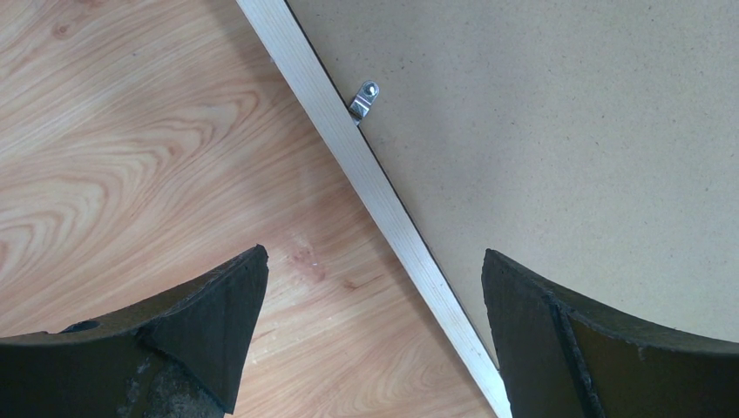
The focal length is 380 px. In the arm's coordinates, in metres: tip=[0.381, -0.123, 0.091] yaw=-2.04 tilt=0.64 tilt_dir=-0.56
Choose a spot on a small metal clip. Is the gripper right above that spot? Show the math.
Small metal clip: at (368, 93)
Spot straight below the gripper: (364, 207)
Offset right in the image ≈ 0.001 m
Offset up in the image ≈ 0.064 m
Image right, in the arm's axes = (cos(yaw), sin(yaw)) = (cos(-2.04), sin(-2.04)) = (-0.452, -0.892)
Image up, in the arm's axes = (-sin(yaw), cos(yaw)) = (0.892, -0.452)
Move = offset right × image right + offset up × image up = 0.001 × (-0.452, -0.892) + 0.064 × (0.892, -0.452) = (0.057, -0.030) m
New position = tip + move = (0.381, -0.123) + (0.057, -0.030) = (0.438, -0.153) m
Distance to move = √(0.057² + (-0.030)²) = 0.064 m
Lined up (within 0.02 m)? 0.064 ≥ 0.02, so no
